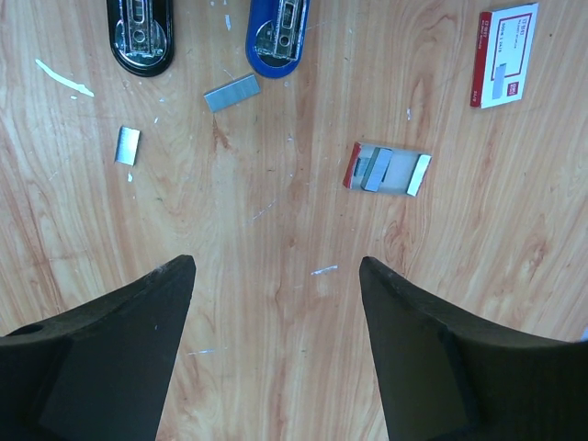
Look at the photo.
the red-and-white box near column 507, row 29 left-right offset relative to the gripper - right: 6.5 in
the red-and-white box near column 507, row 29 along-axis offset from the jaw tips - 7.5 in
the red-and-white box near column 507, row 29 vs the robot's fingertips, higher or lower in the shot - higher
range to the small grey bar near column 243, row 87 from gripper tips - 5.6 in
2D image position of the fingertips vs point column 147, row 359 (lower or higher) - higher
